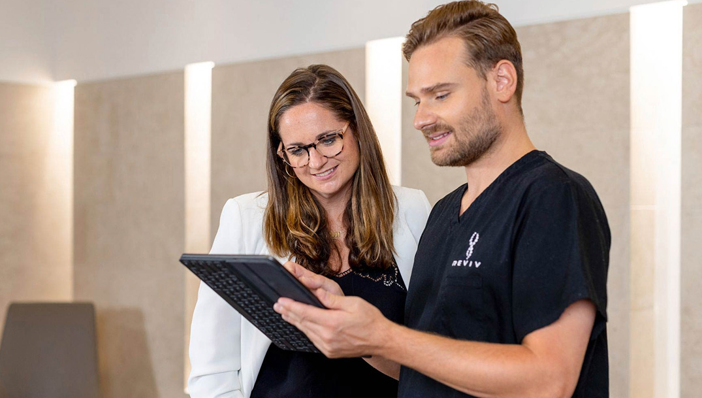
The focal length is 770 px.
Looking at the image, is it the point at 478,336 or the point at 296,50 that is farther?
the point at 296,50

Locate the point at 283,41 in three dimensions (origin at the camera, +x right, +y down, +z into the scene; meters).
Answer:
(-0.32, -0.74, 3.59)

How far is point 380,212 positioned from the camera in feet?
5.67

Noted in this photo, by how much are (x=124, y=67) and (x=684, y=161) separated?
3008 mm

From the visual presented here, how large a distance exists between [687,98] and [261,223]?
148 centimetres

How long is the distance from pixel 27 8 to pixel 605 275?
422cm

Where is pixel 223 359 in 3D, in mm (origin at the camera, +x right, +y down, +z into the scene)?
(-286, 361, 1716)

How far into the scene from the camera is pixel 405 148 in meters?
3.17

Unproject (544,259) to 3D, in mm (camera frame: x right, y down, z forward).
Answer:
(271, 84, 1072)

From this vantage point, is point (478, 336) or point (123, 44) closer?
point (478, 336)

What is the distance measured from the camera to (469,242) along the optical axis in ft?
3.93

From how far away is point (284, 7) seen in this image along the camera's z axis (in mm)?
3582

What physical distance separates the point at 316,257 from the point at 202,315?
0.96 feet

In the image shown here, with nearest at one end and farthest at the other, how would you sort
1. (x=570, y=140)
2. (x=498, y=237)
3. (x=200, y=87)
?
(x=498, y=237)
(x=570, y=140)
(x=200, y=87)

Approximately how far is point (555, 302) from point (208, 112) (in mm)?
3165

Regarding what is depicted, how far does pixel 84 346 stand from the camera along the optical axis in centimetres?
397

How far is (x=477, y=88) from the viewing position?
3.90 ft

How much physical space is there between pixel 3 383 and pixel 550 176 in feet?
11.6

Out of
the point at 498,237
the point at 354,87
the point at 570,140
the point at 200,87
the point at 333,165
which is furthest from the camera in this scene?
the point at 200,87

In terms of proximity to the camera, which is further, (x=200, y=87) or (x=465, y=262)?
(x=200, y=87)

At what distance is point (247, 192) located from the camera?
3.80 metres

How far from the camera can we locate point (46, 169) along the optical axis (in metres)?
4.53

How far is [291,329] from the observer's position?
1228 mm
